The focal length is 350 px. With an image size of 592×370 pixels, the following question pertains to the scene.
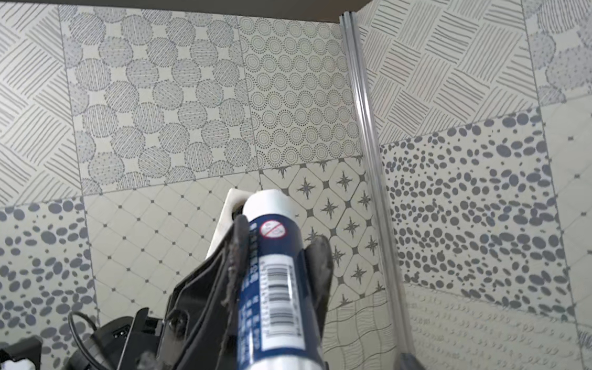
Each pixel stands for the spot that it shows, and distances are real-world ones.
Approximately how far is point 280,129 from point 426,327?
573 mm

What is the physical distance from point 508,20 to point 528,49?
0.060 m

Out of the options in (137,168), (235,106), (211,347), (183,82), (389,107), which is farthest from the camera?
(389,107)

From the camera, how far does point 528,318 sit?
0.671 m

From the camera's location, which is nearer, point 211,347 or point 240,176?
point 211,347

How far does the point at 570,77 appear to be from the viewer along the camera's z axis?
1.814 feet

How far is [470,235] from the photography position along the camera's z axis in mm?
748

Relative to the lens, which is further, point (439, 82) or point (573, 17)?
point (439, 82)

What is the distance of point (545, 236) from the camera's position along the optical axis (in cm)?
62.3

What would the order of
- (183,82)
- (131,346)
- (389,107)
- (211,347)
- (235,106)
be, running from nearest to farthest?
(211,347) < (131,346) < (183,82) < (235,106) < (389,107)

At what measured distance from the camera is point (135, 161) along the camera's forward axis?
2.182 ft

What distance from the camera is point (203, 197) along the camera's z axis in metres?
0.727

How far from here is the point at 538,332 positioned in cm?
65.9

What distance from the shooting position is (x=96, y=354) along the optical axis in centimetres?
21.6

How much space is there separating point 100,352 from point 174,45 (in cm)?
62.9

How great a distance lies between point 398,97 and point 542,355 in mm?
551

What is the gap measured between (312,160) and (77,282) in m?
0.543

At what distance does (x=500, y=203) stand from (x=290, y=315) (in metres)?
0.699

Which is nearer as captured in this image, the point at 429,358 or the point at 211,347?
the point at 211,347

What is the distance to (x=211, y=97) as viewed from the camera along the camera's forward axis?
74.5 centimetres

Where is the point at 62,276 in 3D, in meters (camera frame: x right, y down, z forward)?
(-0.410, 0.149, 0.599)

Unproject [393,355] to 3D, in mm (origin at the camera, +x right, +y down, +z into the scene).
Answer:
(252, 413, 950)

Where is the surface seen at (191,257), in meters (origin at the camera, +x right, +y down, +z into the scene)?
(-0.214, 0.136, 0.710)
